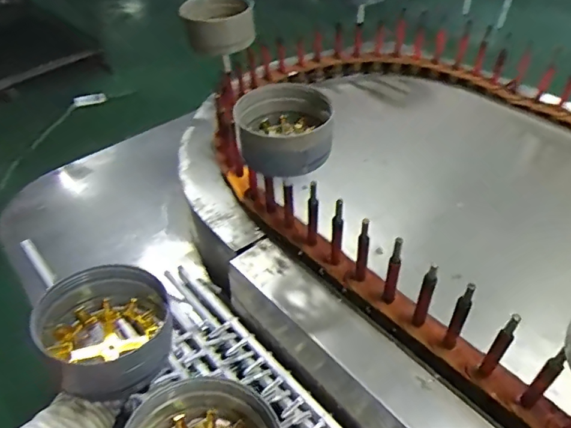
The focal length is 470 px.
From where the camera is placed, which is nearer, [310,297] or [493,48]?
[310,297]

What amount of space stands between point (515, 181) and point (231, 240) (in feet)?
2.431

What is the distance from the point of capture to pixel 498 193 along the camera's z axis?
1179 mm

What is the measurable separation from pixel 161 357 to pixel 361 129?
3.192 ft

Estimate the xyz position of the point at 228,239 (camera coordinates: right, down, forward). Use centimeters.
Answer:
(-9.9, 4.5, 82.4)

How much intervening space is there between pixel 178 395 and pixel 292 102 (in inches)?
17.94

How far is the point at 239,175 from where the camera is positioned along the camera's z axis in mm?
889

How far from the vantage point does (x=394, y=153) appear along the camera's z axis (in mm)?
1293

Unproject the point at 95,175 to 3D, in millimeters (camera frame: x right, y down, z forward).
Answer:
(-515, -103, 1274)

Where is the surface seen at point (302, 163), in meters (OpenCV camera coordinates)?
(0.024, -0.070, 0.654)

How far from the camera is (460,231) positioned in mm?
1246

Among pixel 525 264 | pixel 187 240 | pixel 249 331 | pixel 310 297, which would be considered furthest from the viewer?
pixel 525 264

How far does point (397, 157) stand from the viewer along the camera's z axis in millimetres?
1292

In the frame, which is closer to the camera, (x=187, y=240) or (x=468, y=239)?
(x=187, y=240)

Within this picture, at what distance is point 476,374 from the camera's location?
61.1 centimetres

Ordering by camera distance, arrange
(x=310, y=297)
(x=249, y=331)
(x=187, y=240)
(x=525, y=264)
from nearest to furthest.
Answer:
(x=249, y=331)
(x=310, y=297)
(x=187, y=240)
(x=525, y=264)

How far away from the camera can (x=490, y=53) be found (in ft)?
3.682

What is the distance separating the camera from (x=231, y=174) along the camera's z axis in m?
0.902

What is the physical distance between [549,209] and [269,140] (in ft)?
2.682

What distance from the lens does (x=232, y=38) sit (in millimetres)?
904

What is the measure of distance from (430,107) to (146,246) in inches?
31.59

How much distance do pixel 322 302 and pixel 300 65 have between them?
2.143 ft

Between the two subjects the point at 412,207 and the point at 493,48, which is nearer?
the point at 493,48
